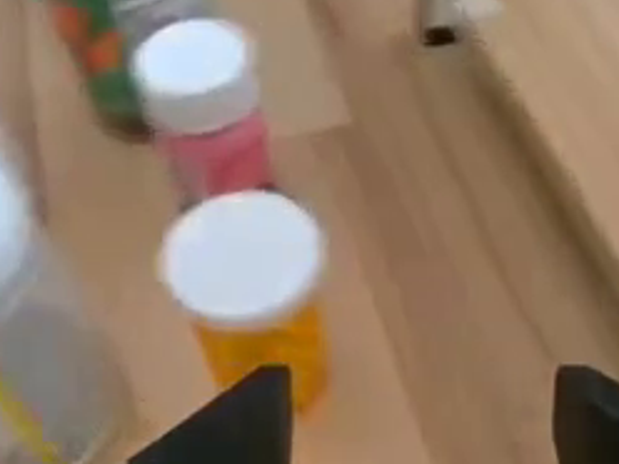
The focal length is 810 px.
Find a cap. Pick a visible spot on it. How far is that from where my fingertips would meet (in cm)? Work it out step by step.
Where the fingertips would meet: pixel (437, 393), depth ≈ 10.9 cm
Cap: pixel (243, 248), depth ≈ 22.7 cm
Forward = object depth − fingertip depth = 22.7 − 10.9 = 11.8 cm
Right of the fingertips ≈ -4.3 cm
Down from the fingertips ≈ -2.0 cm
Straight-line distance = √(forward² + right² + down²) = √(11.8² + (-4.3)² + (-2.0)²) = 12.7 cm
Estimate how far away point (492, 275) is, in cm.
29.6
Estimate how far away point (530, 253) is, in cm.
30.1
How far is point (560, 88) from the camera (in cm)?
29.0
